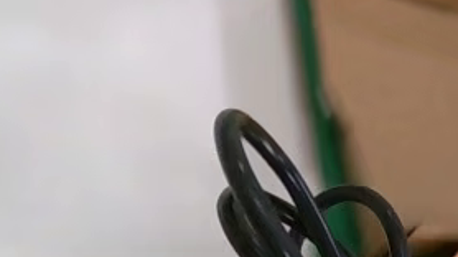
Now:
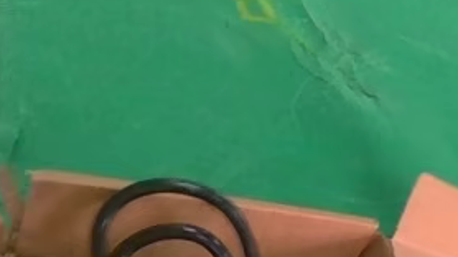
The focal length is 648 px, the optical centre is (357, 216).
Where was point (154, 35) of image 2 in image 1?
out of view
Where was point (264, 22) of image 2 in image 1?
out of view
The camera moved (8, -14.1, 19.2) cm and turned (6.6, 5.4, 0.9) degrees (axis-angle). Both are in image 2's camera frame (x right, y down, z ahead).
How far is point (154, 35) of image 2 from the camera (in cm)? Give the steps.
In image 1: out of view, so can't triangulate
Estimated depth ≈ 42.0 cm
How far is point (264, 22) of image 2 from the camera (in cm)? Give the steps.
In image 1: out of view, so can't triangulate
Estimated depth ≈ 48.6 cm
